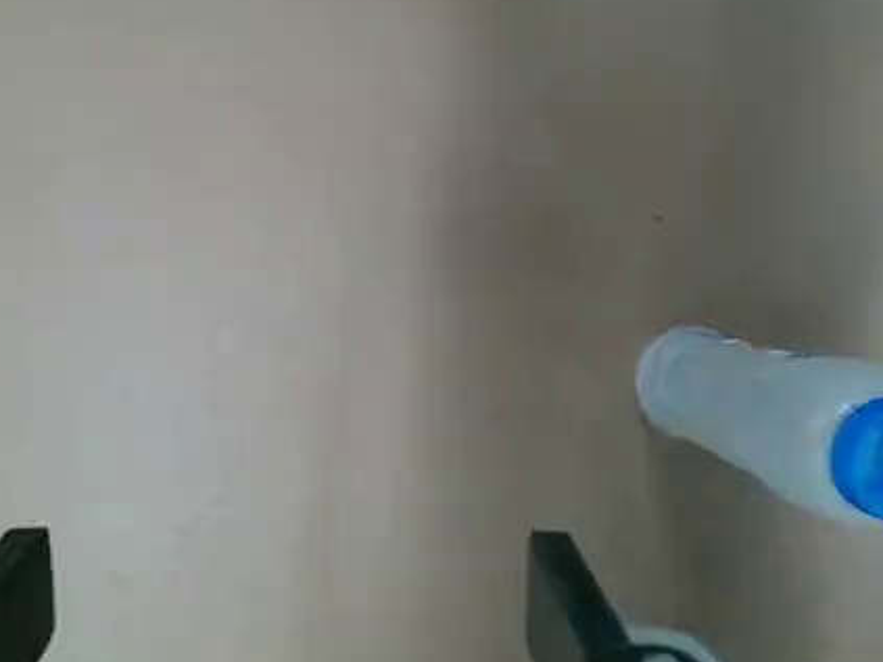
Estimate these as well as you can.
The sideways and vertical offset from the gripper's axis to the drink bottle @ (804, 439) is 10.0 inches to the right and 2.7 inches down.
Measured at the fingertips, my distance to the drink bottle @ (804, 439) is 14.9 inches.
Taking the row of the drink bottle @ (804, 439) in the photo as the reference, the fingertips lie below it.
